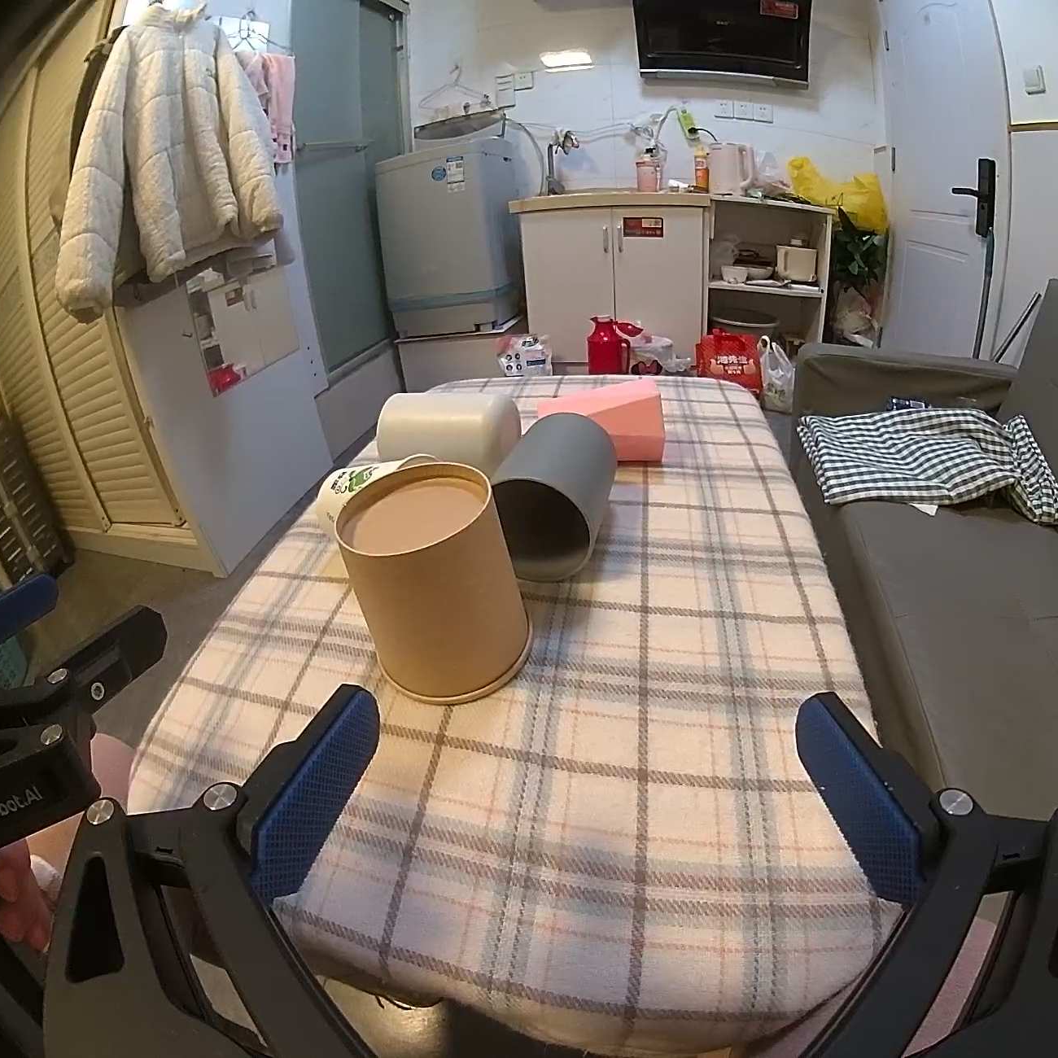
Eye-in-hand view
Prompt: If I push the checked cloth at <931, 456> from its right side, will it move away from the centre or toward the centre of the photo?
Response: Toward the centre

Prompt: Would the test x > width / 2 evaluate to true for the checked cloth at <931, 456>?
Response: Yes

